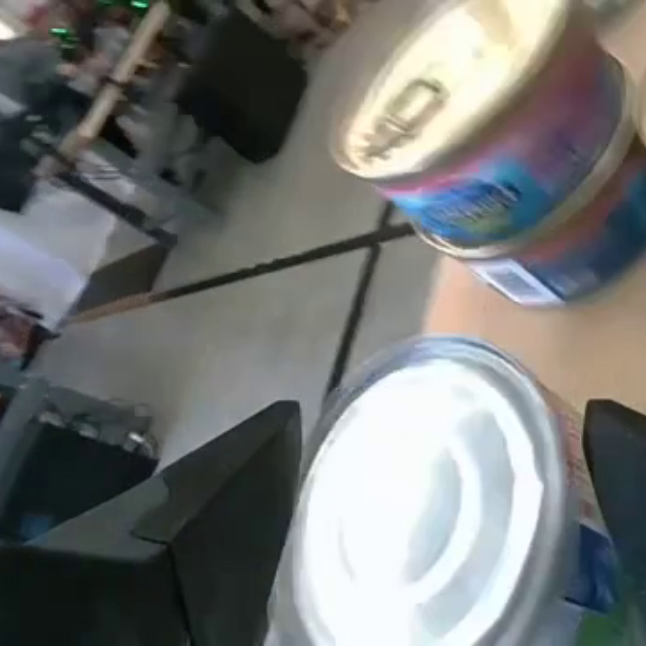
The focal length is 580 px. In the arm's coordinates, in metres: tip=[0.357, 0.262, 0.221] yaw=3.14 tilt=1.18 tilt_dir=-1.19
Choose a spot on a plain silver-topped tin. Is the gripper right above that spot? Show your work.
Plain silver-topped tin: pixel (436, 476)
Spot straight below the gripper: (504, 460)
Gap right in the image ≈ -0.016 m
Gap up in the image ≈ 0.001 m
Image right, in the arm's axes = (cos(yaw), sin(yaw)) = (cos(3.14), sin(3.14)) = (-1.000, 0.002)
Image up, in the arm's axes = (-sin(yaw), cos(yaw)) = (-0.002, -1.000)
Move = gap right · image right + gap up · image up = -0.016 · (-1.000, 0.002) + 0.001 · (-0.002, -1.000) = (0.016, -0.001) m
Target = tip + move = (0.357, 0.262) + (0.016, -0.001) = (0.373, 0.261) m
Length of the move = √(0.016² + (-0.001)²) = 0.016 m
Lined up (within 0.02 m)? 0.016 < 0.02, so yes
